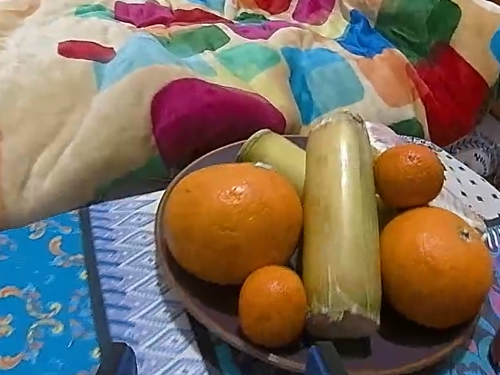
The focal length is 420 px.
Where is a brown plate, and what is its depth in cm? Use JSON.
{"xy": [397, 363], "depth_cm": 16.7}
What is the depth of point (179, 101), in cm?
39.1
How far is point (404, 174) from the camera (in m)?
0.186
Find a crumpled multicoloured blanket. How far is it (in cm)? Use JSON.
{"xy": [85, 95], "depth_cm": 43.5}
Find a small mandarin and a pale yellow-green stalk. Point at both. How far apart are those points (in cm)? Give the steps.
Small mandarin: pixel (272, 304), depth ≈ 16.1 cm
Pale yellow-green stalk: pixel (340, 223), depth ≈ 17.8 cm
Difference in the image plane ≈ 4.6 cm
Depth difference = 17.8 − 16.1 = 1.7 cm
Straight-line distance = √(difference in the image plane² + depth difference²) = √(4.6² + 1.7²) = 4.9 cm
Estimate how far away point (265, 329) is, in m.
0.162
